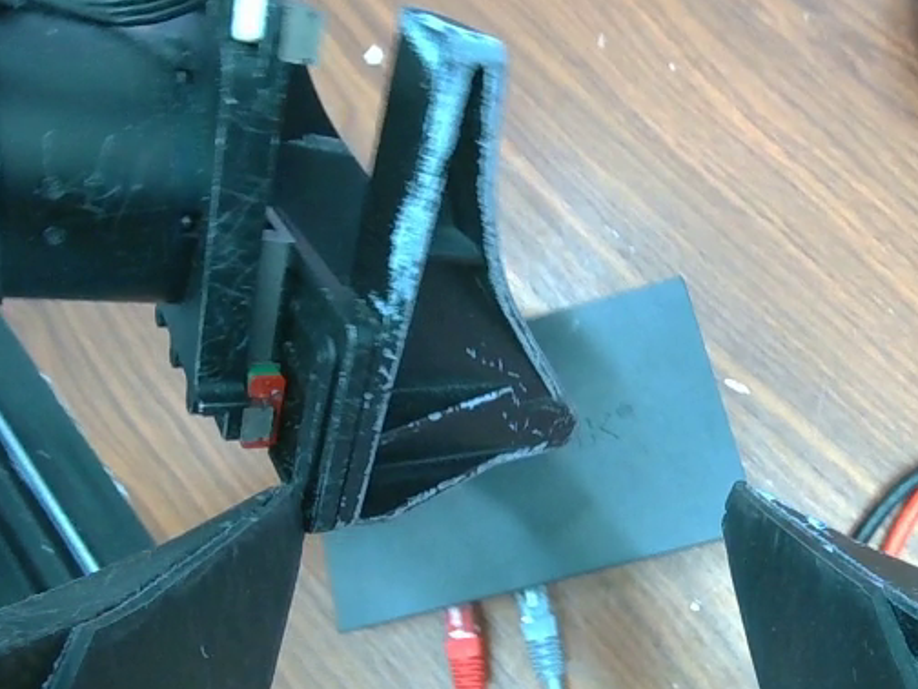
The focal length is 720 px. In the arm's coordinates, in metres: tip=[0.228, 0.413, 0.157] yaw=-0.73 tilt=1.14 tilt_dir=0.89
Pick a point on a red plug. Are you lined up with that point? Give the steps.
Red plug: pixel (465, 638)
Spot straight below the gripper: (556, 548)
Gap right in the picture ≈ -0.035 m
Gap up in the picture ≈ -0.031 m
Picture right, in the arm's axes = (cos(yaw), sin(yaw)) = (cos(-0.73), sin(-0.73)) = (0.745, -0.667)
Picture up, in the arm's axes = (-sin(yaw), cos(yaw)) = (0.667, 0.745)
Move = gap right · picture right + gap up · picture up = -0.035 · (0.745, -0.667) + (-0.031) · (0.667, 0.745) = (-0.047, 0.000) m
Target = tip + move = (0.228, 0.413) + (-0.047, 0.000) = (0.181, 0.413) m
Distance to move = √((-0.047)² + 0.000²) = 0.047 m
Lined up (within 0.02 m)? 0.047 ≥ 0.02, so no
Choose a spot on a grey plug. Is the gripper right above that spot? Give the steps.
Grey plug: pixel (540, 624)
Spot straight below the gripper: (556, 548)
Gap right in the picture ≈ -0.007 m
Gap up in the picture ≈ -0.027 m
Picture right, in the arm's axes = (cos(yaw), sin(yaw)) = (cos(-0.73), sin(-0.73)) = (0.745, -0.667)
Picture up, in the arm's axes = (-sin(yaw), cos(yaw)) = (0.667, 0.745)
Move = gap right · picture right + gap up · picture up = -0.007 · (0.745, -0.667) + (-0.027) · (0.667, 0.745) = (-0.023, -0.015) m
Target = tip + move = (0.228, 0.413) + (-0.023, -0.015) = (0.205, 0.398) m
Distance to move = √((-0.023)² + (-0.015)²) = 0.027 m
Lined up (within 0.02 m)? 0.027 ≥ 0.02, so no
